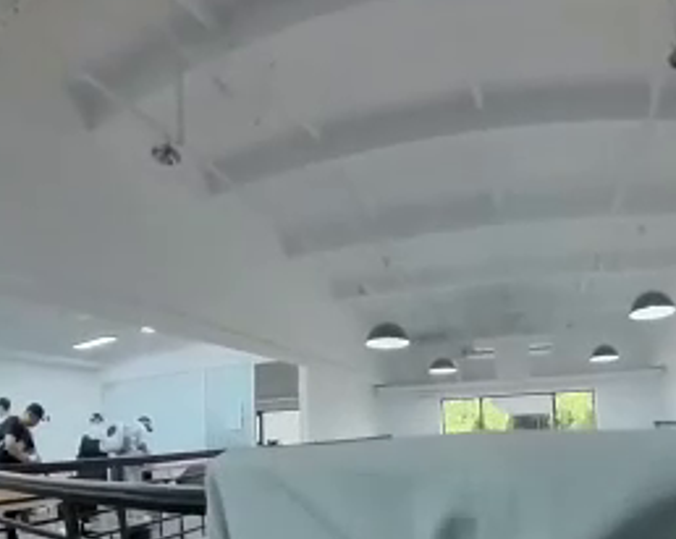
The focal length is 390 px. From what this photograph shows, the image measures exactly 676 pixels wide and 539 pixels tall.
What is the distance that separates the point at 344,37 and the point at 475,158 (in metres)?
1.73

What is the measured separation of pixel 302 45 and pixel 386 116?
987 mm

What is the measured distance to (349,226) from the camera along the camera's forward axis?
5.26 metres

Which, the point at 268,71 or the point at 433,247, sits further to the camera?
the point at 433,247

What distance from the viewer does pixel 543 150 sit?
362.3 cm

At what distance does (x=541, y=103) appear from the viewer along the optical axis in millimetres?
3176

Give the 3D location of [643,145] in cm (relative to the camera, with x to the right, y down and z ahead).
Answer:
(275.6, -142.0, 316.0)

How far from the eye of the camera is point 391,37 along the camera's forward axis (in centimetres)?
293.2

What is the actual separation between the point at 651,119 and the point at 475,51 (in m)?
1.70

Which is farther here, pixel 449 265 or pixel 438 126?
pixel 449 265

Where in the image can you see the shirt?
(509, 508)

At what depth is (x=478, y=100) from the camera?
3.33 metres

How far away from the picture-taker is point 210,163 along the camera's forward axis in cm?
432.3

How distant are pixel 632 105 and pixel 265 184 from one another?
3697 mm

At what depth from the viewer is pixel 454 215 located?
15.554 feet

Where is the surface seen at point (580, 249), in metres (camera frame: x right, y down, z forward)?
(3.104, -0.422, 4.664)

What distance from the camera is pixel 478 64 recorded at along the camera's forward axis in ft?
9.85
